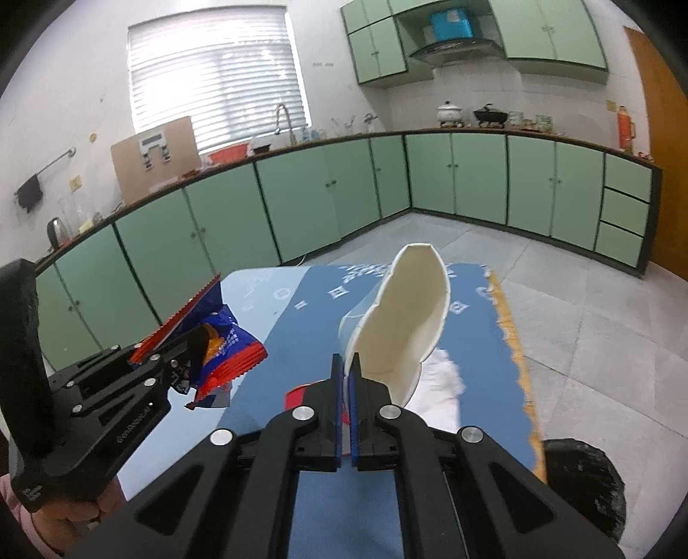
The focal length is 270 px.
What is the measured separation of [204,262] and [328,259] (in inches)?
32.55

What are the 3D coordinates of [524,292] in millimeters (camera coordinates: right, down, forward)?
(917, -6, 1122)

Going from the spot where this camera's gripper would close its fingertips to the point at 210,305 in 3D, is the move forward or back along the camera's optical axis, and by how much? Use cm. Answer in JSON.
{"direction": "forward", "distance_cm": 4.3}

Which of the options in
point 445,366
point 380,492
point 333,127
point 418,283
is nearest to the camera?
point 418,283

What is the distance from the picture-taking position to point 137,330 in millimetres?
1193

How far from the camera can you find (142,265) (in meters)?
1.123

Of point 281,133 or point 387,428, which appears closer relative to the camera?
point 387,428

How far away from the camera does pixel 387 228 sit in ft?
6.930

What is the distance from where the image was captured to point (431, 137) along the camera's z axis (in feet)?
5.945

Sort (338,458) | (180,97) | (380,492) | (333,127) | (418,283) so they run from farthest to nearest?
(333,127) → (180,97) → (380,492) → (418,283) → (338,458)

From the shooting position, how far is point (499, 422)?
0.660ft

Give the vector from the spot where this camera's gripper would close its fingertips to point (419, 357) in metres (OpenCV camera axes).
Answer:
(0.037, -0.003, 0.000)

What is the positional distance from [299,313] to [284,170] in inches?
53.67

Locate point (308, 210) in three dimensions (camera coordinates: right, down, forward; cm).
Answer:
(-23.6, -55.0, 168.6)

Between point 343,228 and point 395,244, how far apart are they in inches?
15.86

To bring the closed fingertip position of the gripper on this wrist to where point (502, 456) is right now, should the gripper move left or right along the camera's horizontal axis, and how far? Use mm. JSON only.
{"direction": "right", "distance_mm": 44}

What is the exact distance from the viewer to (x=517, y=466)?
1.96 inches

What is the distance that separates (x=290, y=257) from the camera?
1735 mm

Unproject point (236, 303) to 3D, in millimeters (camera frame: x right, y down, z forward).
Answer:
(-205, 20, 471)

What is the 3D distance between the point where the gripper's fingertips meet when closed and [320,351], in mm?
206

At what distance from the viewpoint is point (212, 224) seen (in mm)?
1325

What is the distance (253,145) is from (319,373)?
1558 millimetres

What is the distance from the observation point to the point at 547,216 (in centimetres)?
138.8

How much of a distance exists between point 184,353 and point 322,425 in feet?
0.362

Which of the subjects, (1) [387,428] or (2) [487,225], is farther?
(2) [487,225]

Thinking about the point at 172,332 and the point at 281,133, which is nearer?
the point at 172,332

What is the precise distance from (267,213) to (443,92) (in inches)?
83.05
